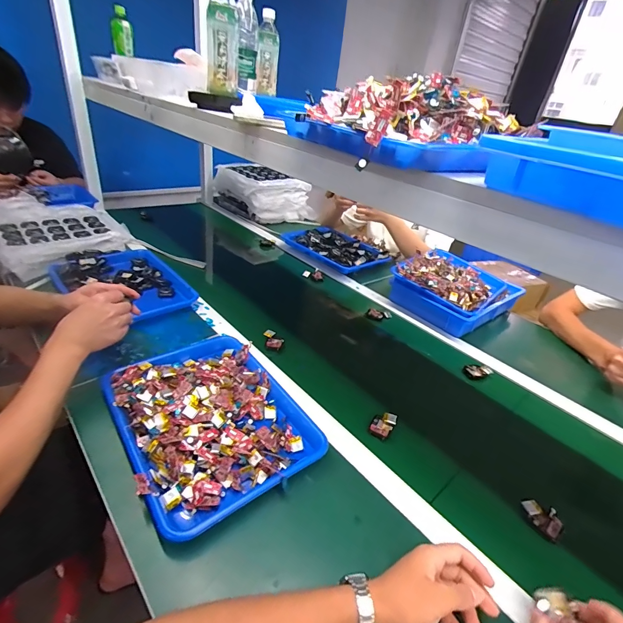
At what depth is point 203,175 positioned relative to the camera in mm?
1429

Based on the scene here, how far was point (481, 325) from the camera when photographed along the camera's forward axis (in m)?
0.932

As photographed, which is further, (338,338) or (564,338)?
(338,338)

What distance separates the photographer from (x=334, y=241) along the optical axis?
122.0cm

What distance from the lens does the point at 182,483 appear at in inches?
18.74

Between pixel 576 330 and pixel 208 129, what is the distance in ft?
3.035

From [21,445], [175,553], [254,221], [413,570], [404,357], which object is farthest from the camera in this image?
[404,357]

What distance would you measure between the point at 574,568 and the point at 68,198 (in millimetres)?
1568

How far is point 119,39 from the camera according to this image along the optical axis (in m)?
1.085

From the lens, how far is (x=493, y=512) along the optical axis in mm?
497

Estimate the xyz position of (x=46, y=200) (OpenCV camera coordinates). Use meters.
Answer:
(-0.831, -0.347, 1.131)

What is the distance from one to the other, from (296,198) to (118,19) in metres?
0.754

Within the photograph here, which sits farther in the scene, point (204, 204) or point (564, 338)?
point (204, 204)

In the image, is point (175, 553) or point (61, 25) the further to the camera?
point (61, 25)

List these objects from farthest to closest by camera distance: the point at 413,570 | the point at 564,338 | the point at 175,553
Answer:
the point at 564,338, the point at 175,553, the point at 413,570

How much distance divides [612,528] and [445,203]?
110.3 centimetres

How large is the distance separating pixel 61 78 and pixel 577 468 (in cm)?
184.4

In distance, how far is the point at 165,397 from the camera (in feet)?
1.828

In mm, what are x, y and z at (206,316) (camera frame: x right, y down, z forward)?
(-240, 12, 820)

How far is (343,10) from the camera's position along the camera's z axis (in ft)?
6.300

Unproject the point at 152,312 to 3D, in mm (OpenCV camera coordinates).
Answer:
(-336, 1, 761)

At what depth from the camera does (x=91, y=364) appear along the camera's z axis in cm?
64.2

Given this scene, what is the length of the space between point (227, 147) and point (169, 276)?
444mm
